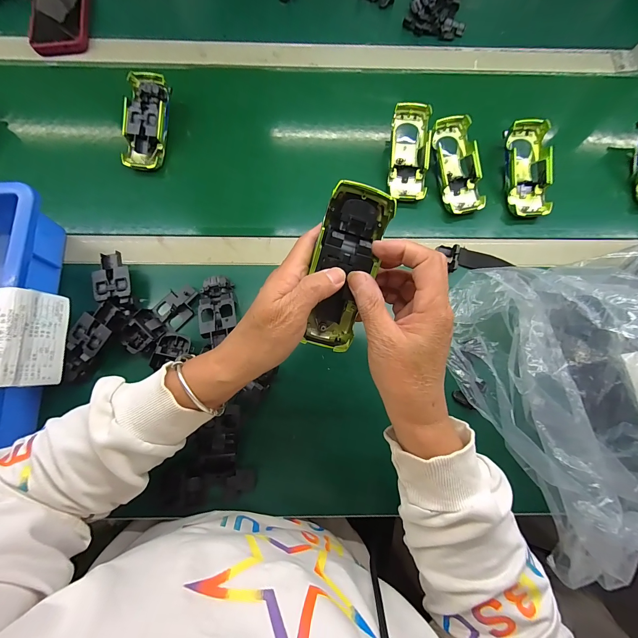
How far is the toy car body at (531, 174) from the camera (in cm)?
44.2
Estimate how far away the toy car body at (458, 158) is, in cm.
44.1
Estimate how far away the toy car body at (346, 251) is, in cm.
25.5
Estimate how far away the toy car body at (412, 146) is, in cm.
44.3
